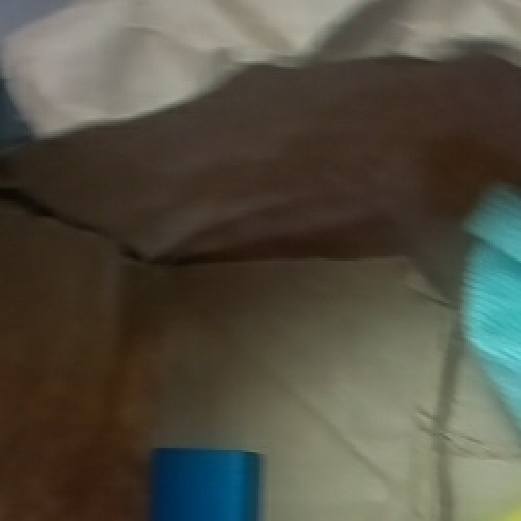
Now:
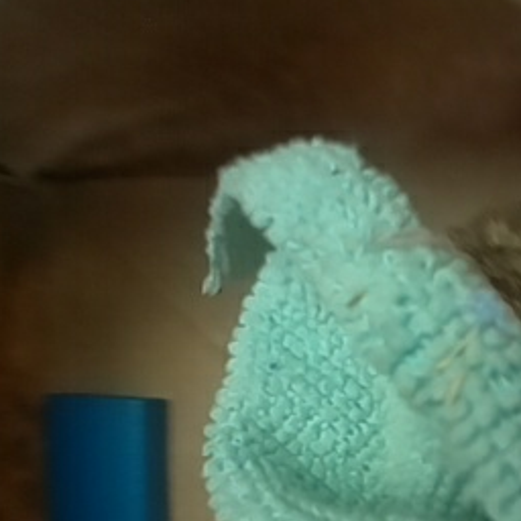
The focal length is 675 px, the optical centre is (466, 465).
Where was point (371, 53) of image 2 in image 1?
[448, 154]
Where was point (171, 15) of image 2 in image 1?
[294, 120]
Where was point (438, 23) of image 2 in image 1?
[506, 127]
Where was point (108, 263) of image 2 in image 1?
[212, 336]
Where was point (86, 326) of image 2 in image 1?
[190, 390]
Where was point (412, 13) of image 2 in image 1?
[485, 119]
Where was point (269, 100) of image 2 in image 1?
[360, 195]
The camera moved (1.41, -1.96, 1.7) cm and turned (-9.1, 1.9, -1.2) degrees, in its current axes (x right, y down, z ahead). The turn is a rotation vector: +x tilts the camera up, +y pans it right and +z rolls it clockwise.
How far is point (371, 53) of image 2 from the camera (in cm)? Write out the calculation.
Match in image 1: (448, 154)
Lens distortion: too large to triangulate
Estimated depth: about 15.9 cm
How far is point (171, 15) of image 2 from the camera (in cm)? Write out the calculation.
Match in image 1: (294, 120)
Lens distortion: too large to triangulate
Estimated depth: about 12.9 cm
